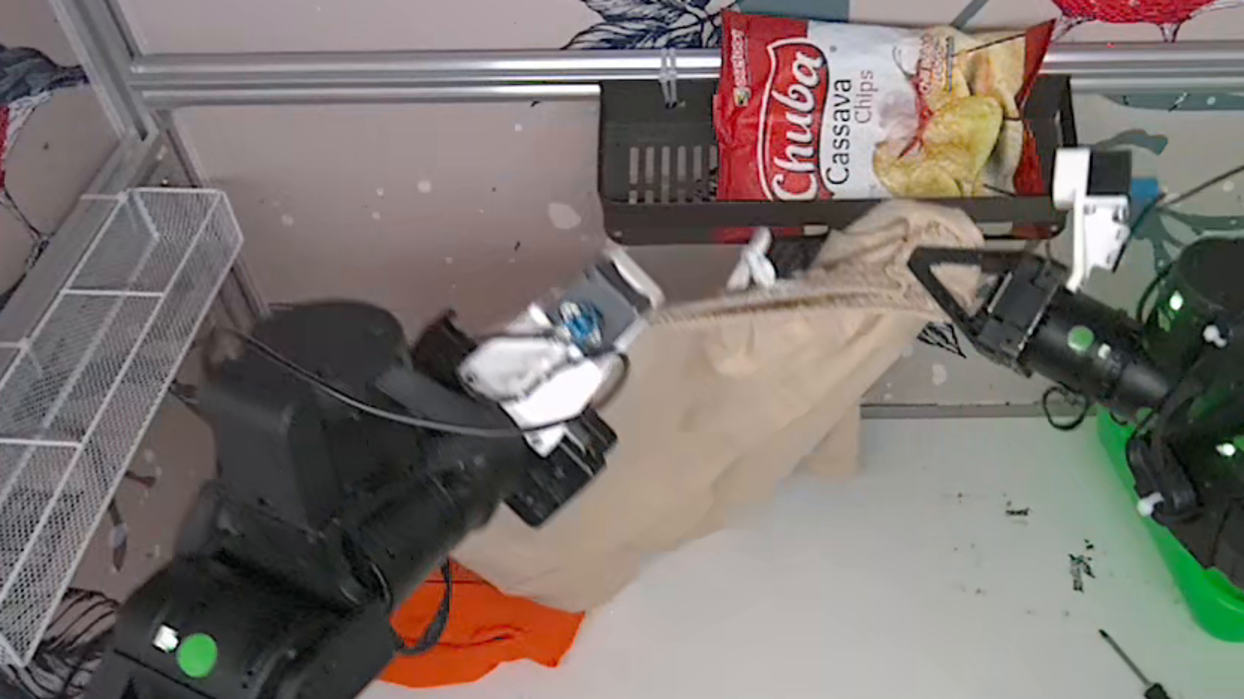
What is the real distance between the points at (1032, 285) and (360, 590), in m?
0.430
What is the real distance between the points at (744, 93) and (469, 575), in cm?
48.5
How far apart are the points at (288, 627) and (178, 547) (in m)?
0.069
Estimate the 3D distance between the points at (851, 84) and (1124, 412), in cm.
38.1
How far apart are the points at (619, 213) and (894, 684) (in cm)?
48.6
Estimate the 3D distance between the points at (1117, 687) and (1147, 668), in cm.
3.7
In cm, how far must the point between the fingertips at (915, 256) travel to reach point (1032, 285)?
9.8
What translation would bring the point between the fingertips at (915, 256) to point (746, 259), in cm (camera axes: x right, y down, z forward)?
-11.2, 1.7, -6.6
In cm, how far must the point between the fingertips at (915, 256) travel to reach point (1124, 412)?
17.2
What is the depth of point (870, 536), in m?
1.106
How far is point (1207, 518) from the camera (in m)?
0.607
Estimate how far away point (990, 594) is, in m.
1.080
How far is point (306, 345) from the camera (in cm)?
39.4
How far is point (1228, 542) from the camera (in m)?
0.599
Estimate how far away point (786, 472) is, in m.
0.993
